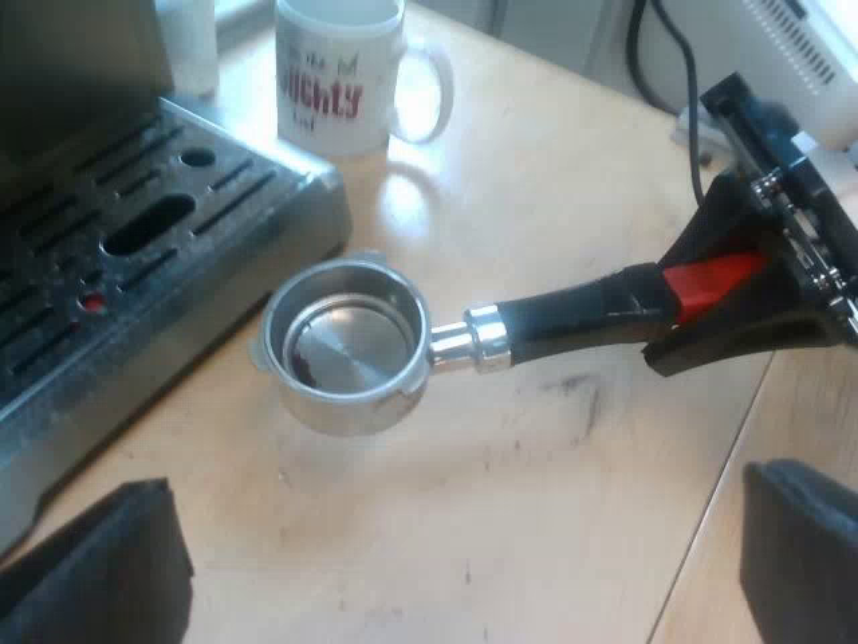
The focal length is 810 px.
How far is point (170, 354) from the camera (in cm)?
38.3
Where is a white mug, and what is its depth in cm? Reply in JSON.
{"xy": [341, 47], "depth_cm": 49.6}
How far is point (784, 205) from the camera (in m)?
0.306
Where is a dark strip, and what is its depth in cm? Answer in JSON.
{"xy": [258, 187], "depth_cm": 43.7}
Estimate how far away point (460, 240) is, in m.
0.520
